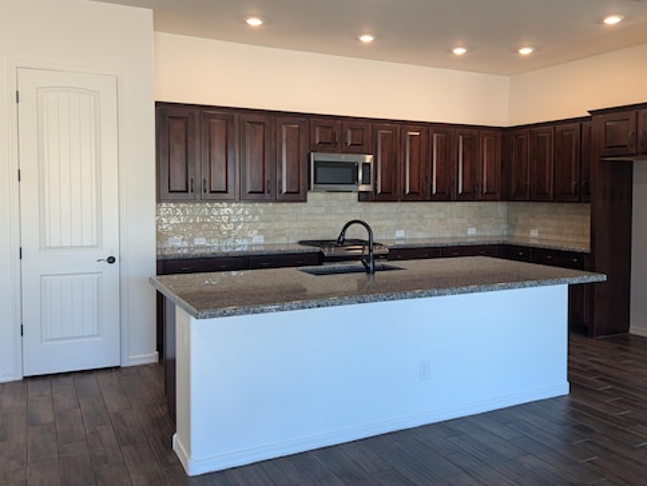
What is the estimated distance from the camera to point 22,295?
4853 mm

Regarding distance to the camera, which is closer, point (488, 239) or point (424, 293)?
point (424, 293)

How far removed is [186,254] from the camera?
216 inches

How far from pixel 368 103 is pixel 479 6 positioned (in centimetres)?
229

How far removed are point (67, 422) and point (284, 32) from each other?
377 centimetres

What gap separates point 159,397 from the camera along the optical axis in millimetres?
4388

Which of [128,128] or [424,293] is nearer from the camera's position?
[424,293]

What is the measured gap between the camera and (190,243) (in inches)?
238

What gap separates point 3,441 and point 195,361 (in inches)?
55.7

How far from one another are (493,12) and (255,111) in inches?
94.9

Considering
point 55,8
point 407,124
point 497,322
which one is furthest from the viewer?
point 407,124

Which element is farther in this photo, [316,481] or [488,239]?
[488,239]

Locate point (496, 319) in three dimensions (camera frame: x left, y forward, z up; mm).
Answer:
(-1185, 4029, -525)

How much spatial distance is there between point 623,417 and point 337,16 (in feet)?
12.5

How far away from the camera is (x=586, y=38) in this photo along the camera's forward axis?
5.61 metres

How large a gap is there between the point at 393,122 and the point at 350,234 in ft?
4.42

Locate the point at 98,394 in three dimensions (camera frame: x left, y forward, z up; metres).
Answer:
(1.63, 4.48, -1.10)

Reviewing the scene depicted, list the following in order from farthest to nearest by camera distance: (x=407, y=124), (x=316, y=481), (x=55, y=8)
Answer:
(x=407, y=124)
(x=55, y=8)
(x=316, y=481)

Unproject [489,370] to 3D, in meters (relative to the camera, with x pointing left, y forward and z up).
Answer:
(-1.14, 4.03, -0.87)

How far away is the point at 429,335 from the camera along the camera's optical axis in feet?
12.4

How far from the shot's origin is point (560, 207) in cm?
694

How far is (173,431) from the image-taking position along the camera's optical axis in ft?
12.3

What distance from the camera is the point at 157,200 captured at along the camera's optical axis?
5.61 meters
